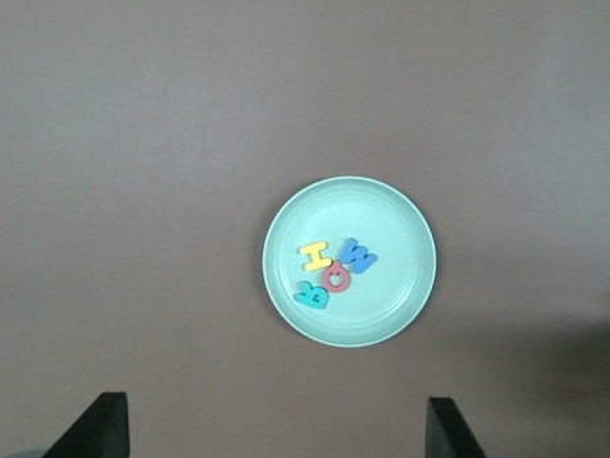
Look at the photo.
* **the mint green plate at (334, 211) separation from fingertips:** 44.7 centimeters
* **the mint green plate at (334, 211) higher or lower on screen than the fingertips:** higher
